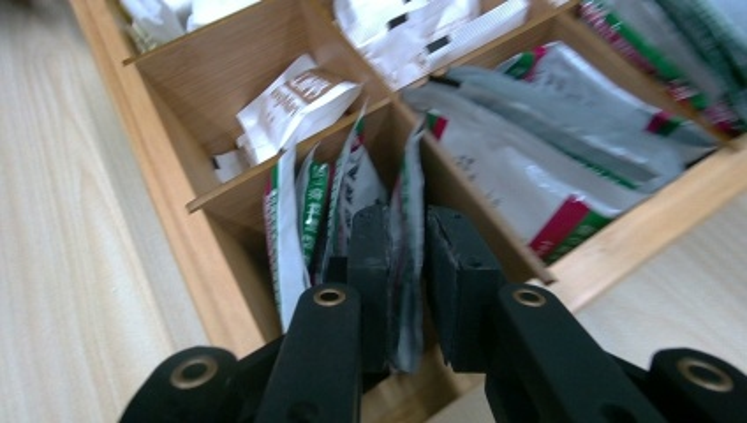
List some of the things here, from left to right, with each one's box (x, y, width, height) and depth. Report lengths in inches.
1. wooden compartment box: [72, 0, 675, 421]; 6.2 in
2. white paper packet: [211, 150, 37, 33]; 7.5 in
3. white paper packet: [236, 55, 125, 111]; 5.7 in
4. white paper packet: [403, 83, 244, 178]; 4.5 in

